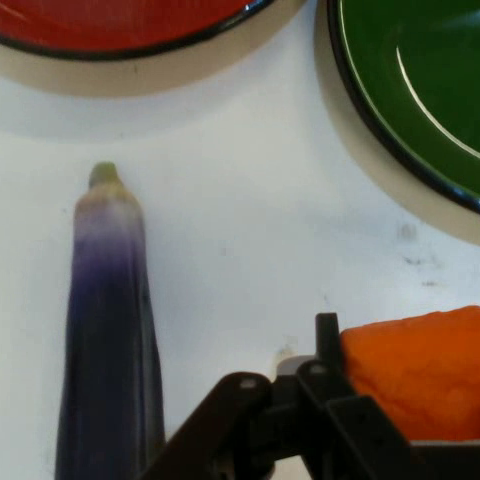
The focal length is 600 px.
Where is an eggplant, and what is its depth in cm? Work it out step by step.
Position in the image: (108, 330)
Edge pixels: (67, 320), (154, 327)
Size in the image = sqrt((154 - 67)^2 + (327 - 320)^2) = 87 px
True size ≈ 3.8 cm
Distance = focal length * true size / size in the image = 600 * 3.8 / 87 = 26.2 cm
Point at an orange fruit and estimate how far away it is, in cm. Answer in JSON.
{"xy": [428, 376], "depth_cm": 15.0}
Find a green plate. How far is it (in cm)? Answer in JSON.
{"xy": [458, 130], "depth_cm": 29.5}
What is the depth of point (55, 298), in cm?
29.3
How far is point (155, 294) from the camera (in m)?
0.291
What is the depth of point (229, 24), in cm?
27.6
